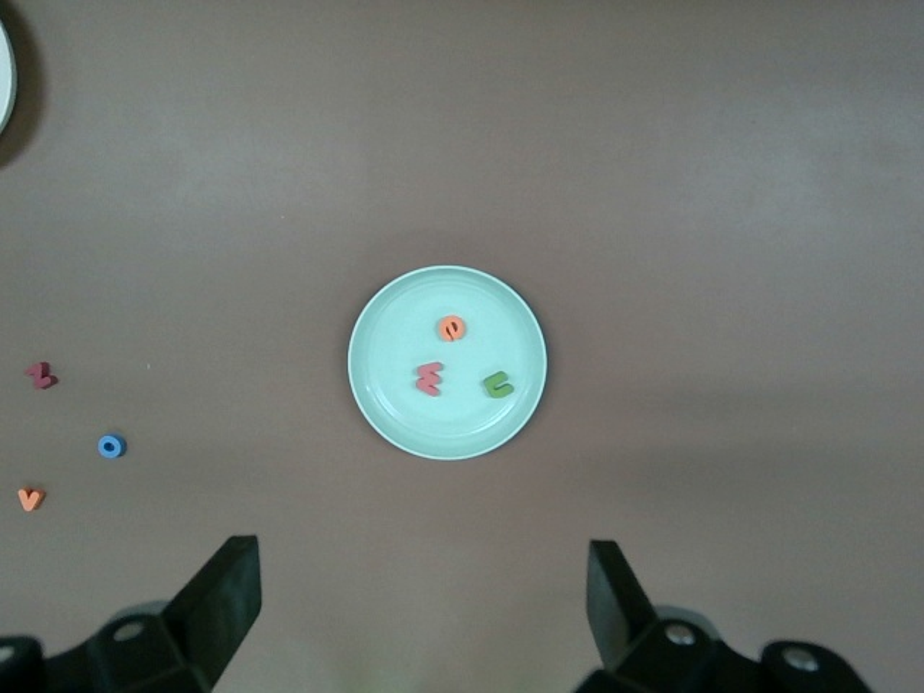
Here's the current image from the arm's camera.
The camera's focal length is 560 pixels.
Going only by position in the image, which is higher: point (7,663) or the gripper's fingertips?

the gripper's fingertips

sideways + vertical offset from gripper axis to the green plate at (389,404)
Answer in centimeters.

6.5 centimeters to the left; 4.8 centimeters down

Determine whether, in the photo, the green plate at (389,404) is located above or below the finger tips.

above

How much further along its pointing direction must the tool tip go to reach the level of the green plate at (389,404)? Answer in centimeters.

41.9 centimeters

